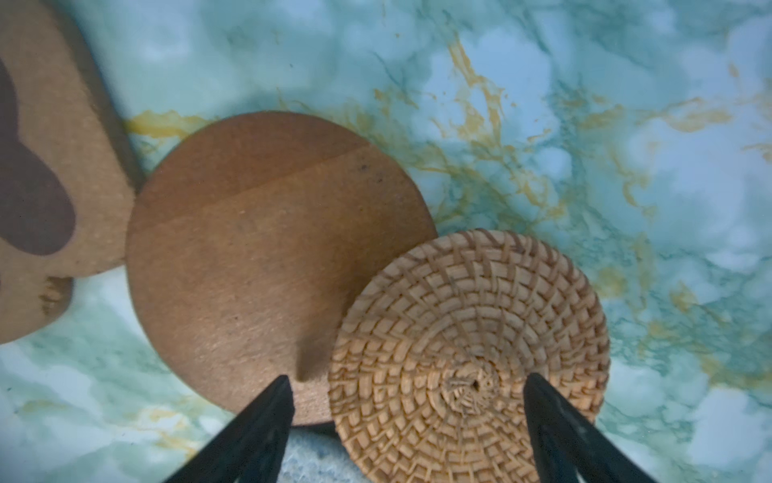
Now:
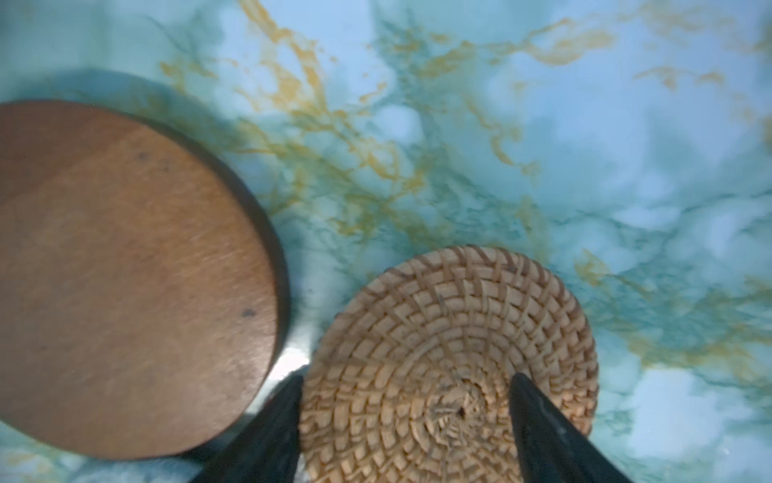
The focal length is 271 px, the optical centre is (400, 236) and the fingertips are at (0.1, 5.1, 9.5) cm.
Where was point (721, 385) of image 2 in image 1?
[768, 407]
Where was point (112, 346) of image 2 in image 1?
[293, 323]
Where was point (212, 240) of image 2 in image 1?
[402, 242]
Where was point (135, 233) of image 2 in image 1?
[341, 229]
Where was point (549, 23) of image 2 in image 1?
[684, 99]
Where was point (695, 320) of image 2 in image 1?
[757, 349]
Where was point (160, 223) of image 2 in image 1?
[364, 223]
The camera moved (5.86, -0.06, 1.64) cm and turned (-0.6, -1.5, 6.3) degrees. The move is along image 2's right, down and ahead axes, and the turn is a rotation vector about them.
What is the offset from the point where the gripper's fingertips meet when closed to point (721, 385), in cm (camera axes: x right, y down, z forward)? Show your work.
Same point in image 1: (768, 407)
Lens distortion: small
With the camera's turn undone = (768, 407) rotated by (0.6, 1.5, -6.3) degrees = (804, 366)
Disparity in x = 804 - 721 = 83 px
Pixels from centre = 804 - 400 = 404 px
Depth = (focal length * move right - pixels from centre * move ahead) / disparity = (271 * 5.86 - 404 * 1.64) / 83 = (1588.06 - 662.56) / 83 = 925.5 / 83 = 11.2 cm
Right of the camera ≈ 13.3 cm
Down from the camera ≈ 5.8 cm
Offset = (right, down, depth) - fingertips = (13.3, 5.8, 11.2) - (0.1, 5.1, 9.5) = (13.2, 0.7, 1.7) cm
Between the fingers? no
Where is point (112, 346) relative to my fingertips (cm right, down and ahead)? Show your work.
Same point in image 1: (293, 323)
Lens distortion: small
With the camera's turn undone = (293, 323) rotated by (0.6, 1.5, -6.3) degrees = (311, 330)
Disparity in x = 311 - 112 = 199 px
Pixels from centre = 311 - 400 = -89 px
Depth = (focal length * move right - pixels from centre * move ahead) / disparity = (271 * 5.86 - (-89) * 1.64) / 199 = (1588.06 - (-145.96)) / 199 = 1734.02 / 199 = 8.7 cm
Right of the camera ≈ -9.3 cm
Down from the camera ≈ 3.3 cm
Offset = (right, down, depth) - fingertips = (-9.3, 3.3, 8.7) - (0.1, 5.1, 9.5) = (-9.4, -1.8, -0.8) cm
Between the fingers? no
